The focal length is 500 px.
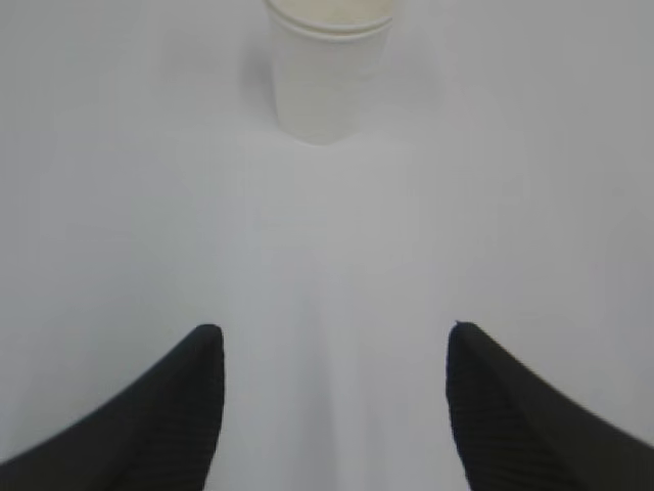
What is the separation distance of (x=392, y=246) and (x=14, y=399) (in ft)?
0.619

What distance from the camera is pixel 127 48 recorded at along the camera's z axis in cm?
34.3

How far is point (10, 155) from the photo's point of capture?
281 mm

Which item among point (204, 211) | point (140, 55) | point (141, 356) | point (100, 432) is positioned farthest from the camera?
point (140, 55)

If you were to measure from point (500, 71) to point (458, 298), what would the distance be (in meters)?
0.198

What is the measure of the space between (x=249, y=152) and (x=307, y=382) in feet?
0.467

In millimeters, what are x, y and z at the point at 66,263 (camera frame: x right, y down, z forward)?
(-127, 17, 248)

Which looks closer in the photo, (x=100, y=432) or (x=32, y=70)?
(x=100, y=432)

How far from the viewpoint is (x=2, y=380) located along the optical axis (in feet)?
0.702

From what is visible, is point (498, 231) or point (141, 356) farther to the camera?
point (498, 231)

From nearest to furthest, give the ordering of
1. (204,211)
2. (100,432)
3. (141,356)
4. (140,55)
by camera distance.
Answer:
(100,432) < (141,356) < (204,211) < (140,55)

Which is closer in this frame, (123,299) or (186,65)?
(123,299)

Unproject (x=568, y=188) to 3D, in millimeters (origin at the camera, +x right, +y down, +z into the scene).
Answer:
(150, -25, 314)

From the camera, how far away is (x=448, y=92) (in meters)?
0.354

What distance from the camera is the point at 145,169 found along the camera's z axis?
0.287m

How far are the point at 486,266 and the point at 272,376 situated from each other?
13.0 cm

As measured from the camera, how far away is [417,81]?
357mm

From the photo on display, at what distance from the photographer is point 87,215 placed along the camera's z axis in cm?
26.5

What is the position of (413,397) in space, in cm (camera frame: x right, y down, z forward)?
(3.9, 7.7, 23.0)

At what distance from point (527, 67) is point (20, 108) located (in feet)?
1.132

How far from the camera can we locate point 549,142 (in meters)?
0.336

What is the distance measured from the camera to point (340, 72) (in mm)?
262

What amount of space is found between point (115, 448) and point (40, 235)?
0.715ft
